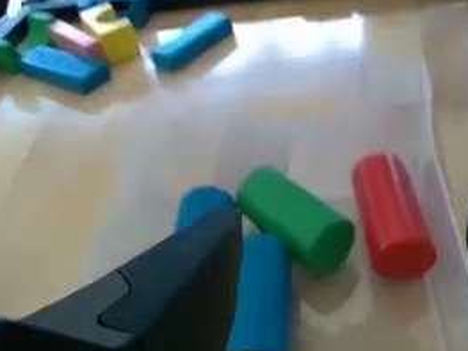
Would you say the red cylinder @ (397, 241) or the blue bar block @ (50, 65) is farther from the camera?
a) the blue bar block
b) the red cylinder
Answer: a)
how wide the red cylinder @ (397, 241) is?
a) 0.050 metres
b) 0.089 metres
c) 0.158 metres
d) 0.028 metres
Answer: d)
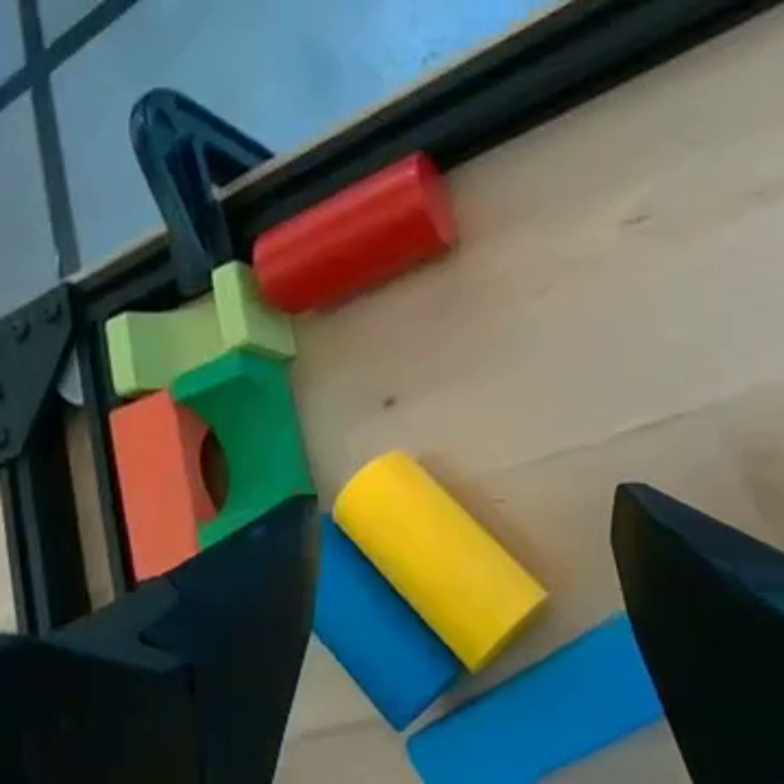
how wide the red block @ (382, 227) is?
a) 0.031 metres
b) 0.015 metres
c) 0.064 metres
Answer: a)
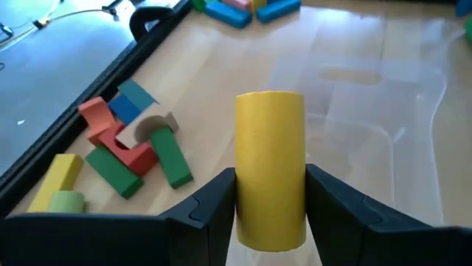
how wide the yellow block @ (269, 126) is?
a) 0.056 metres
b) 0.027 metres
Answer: b)
